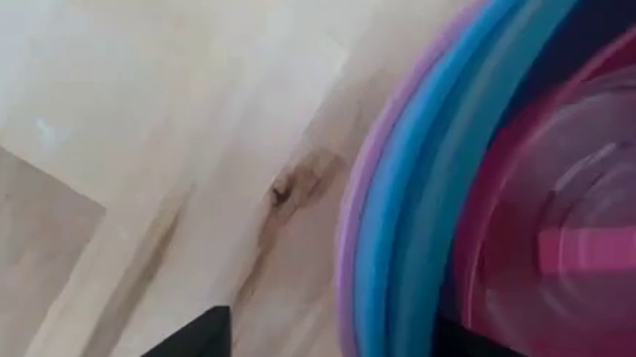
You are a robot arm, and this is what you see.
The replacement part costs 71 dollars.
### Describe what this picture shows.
A close view from above shows colorful round containers nested together on a light wooden surface, with dark gripper tips at the bottom edge.

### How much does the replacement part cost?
71 dollars

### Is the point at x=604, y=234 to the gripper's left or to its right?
right

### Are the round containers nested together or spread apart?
nested together

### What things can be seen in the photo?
nested colorful round containers, wooden surface, dark gripper tips

